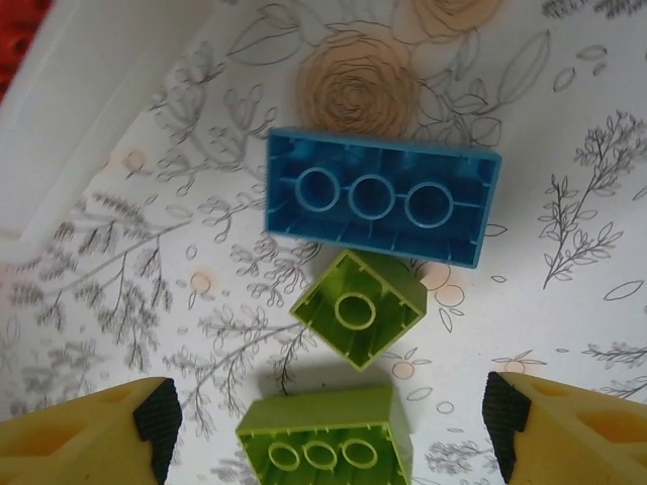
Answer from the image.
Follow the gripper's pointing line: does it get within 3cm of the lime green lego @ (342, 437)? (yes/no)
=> no
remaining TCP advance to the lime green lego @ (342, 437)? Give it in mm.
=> 35mm
